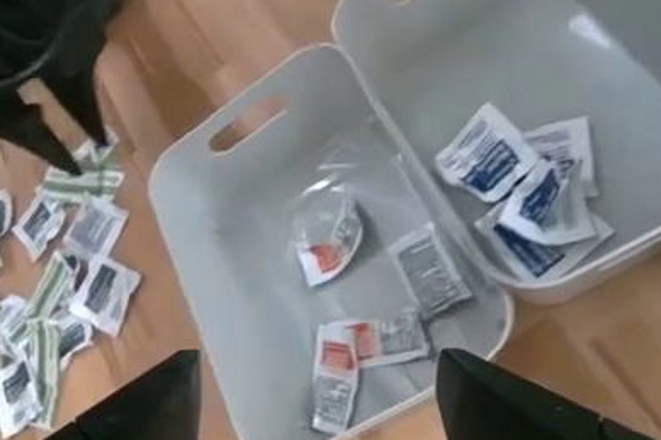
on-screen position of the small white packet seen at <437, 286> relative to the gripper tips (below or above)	above
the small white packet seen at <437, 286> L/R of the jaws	right
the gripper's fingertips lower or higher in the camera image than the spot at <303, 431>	higher
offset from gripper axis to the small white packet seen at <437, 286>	8.0 centimetres right; 5.9 centimetres down
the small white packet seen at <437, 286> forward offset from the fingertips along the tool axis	19.0 centimetres
